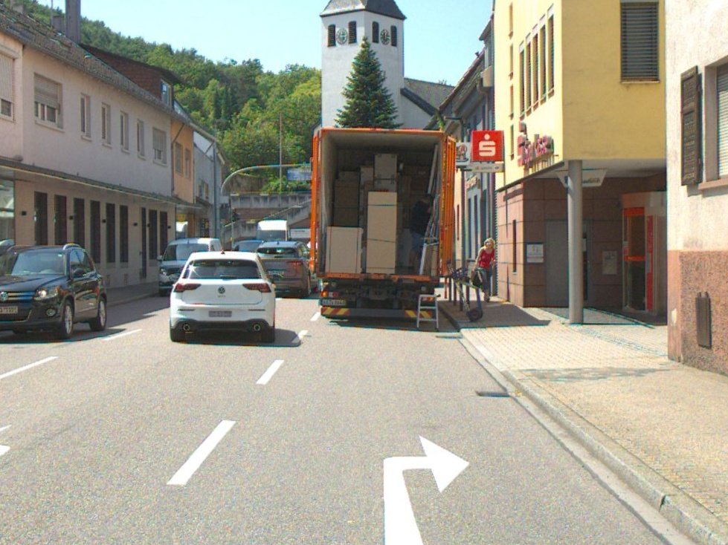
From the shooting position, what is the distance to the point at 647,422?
1043 cm

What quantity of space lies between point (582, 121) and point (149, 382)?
12.6 metres

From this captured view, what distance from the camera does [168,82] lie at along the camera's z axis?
54771 millimetres

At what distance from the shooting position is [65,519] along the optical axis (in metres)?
6.97

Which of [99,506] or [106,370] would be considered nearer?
[99,506]

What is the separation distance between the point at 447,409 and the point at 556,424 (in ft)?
4.34

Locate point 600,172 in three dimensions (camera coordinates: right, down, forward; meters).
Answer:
(5.16, -2.10, 26.54)

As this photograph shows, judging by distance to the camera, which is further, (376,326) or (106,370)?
(376,326)

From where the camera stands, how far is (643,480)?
8.25 m

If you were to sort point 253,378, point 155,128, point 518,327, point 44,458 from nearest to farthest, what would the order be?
point 44,458
point 253,378
point 518,327
point 155,128

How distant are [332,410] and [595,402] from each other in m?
2.59

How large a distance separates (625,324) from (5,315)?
37.6 ft

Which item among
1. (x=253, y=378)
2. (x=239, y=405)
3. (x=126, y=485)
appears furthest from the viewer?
(x=253, y=378)

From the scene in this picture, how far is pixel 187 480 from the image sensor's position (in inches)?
320

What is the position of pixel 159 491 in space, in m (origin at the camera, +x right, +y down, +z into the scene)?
(-1.33, 1.36, 7.77)

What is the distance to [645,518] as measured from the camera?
23.6 ft

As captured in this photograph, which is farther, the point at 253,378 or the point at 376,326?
the point at 376,326

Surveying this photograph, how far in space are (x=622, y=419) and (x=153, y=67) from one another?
44.6m

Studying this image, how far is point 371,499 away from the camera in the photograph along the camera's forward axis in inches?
301

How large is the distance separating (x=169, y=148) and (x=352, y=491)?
4439 centimetres

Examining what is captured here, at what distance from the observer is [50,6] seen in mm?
54795

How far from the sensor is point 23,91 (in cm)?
3213

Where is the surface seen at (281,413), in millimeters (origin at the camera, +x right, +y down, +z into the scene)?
(-798, 1296, 11563)
